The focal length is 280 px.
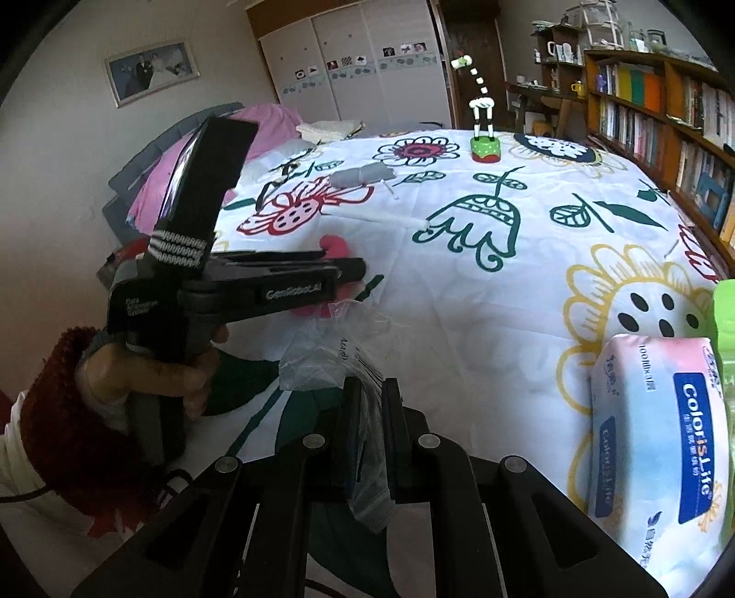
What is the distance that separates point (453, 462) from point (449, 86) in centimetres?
371.6

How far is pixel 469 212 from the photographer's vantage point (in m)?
0.261

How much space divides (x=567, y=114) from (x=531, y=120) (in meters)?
1.124

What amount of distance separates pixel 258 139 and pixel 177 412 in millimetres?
2017

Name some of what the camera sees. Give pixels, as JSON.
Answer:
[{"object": "crinkly clear plastic bag", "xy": [322, 350]}]

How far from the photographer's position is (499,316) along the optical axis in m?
0.177

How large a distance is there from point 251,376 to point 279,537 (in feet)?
0.540

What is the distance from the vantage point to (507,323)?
17.2 cm

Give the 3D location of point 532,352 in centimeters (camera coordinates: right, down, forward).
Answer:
(10.2, 2.5, 15.4)

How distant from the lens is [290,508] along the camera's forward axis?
0.052 m

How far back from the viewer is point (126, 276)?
0.295 ft

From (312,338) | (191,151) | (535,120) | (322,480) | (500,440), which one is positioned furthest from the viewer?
(535,120)

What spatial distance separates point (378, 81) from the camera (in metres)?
2.604

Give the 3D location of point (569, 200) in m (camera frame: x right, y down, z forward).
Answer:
(0.229, -0.127, 0.244)

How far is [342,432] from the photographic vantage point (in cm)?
8.1

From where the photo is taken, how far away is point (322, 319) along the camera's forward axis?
16.6 cm

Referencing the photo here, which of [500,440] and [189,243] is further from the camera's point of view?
[500,440]

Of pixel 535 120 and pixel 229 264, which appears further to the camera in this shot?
pixel 535 120
